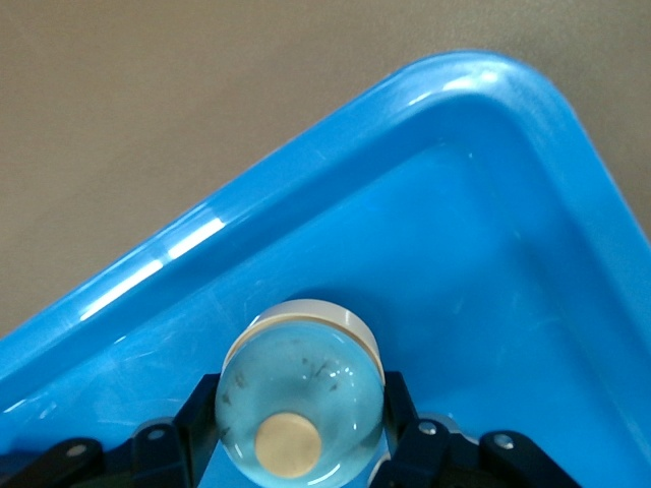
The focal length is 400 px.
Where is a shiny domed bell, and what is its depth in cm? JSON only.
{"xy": [297, 401], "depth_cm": 11.4}
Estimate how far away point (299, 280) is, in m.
0.160
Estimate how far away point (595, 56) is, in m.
0.136
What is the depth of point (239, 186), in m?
0.128
